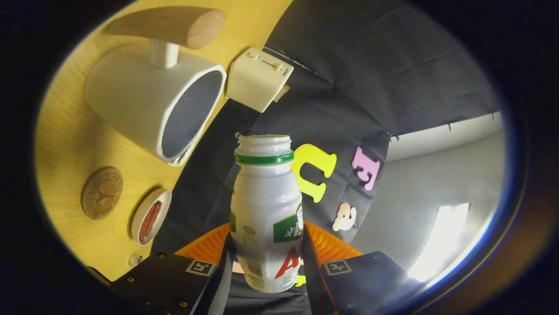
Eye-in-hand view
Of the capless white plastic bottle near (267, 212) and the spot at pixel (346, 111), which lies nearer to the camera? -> The capless white plastic bottle near (267, 212)
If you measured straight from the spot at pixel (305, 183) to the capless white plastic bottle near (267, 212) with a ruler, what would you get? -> Around 90.3 cm
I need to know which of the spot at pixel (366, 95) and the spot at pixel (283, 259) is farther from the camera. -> The spot at pixel (366, 95)
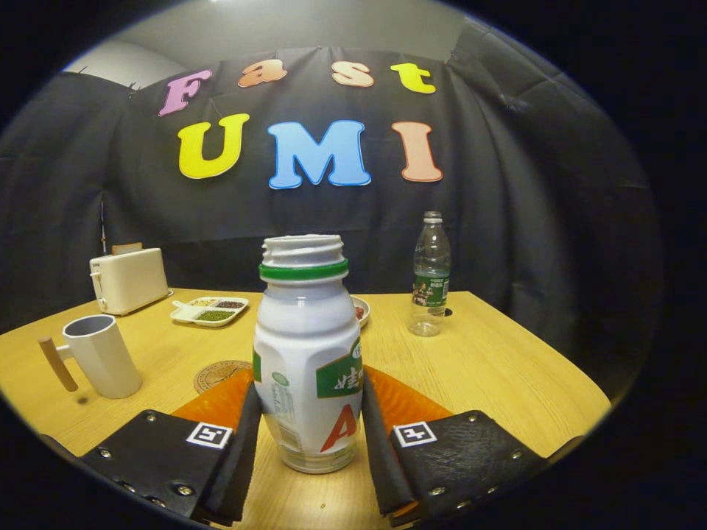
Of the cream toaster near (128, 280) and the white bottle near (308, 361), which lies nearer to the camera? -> The white bottle
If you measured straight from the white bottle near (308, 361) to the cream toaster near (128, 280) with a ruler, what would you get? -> Around 71.3 cm
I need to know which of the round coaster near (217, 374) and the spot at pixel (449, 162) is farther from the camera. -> The spot at pixel (449, 162)
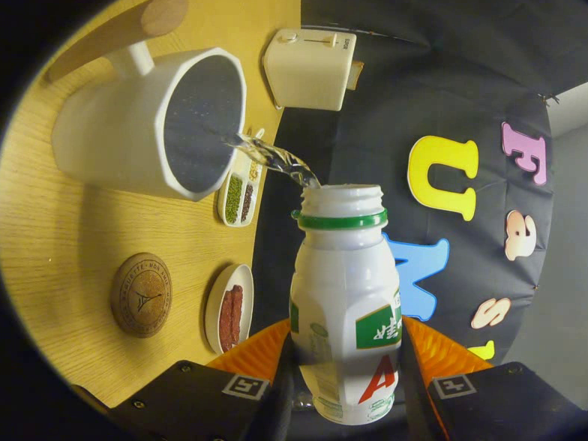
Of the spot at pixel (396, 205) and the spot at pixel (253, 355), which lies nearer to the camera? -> The spot at pixel (253, 355)
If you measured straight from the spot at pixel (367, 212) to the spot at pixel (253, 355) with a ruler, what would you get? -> Around 9.3 cm
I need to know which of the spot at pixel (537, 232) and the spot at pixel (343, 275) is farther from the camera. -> The spot at pixel (537, 232)
